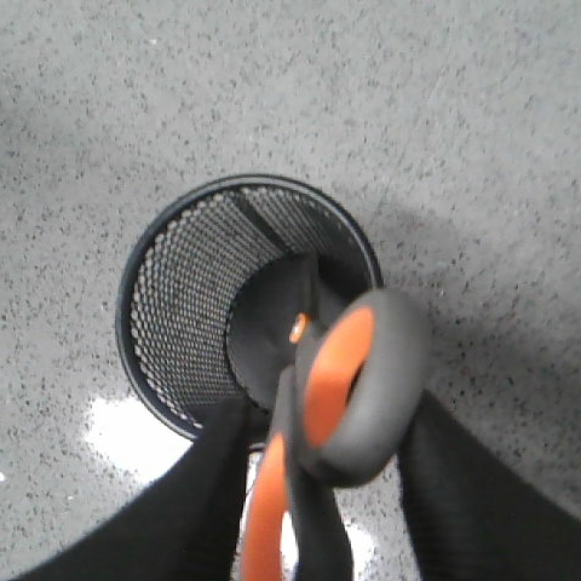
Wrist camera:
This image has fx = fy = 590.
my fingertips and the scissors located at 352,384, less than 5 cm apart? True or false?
true
